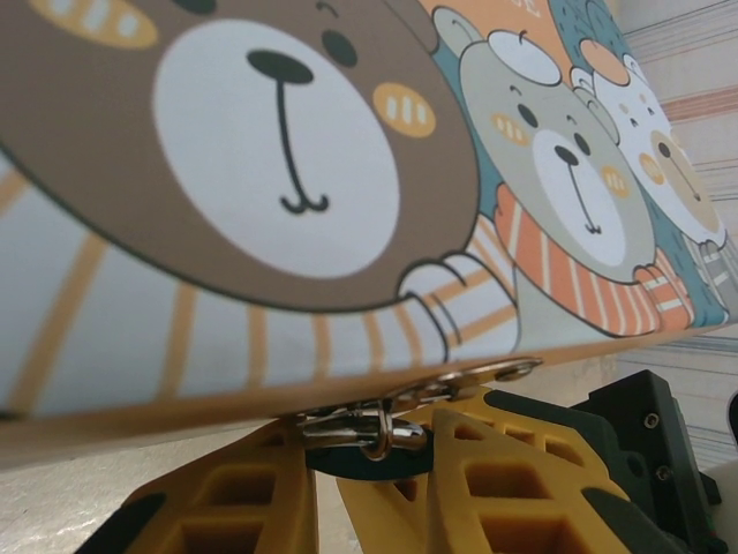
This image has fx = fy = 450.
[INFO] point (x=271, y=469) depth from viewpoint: 71 millimetres
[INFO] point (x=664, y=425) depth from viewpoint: 129 millimetres
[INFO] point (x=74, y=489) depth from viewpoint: 142 millimetres
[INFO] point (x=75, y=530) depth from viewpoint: 143 millimetres
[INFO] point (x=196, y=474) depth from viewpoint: 69 millimetres
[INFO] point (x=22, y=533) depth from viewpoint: 133 millimetres
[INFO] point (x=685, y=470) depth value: 123 millimetres
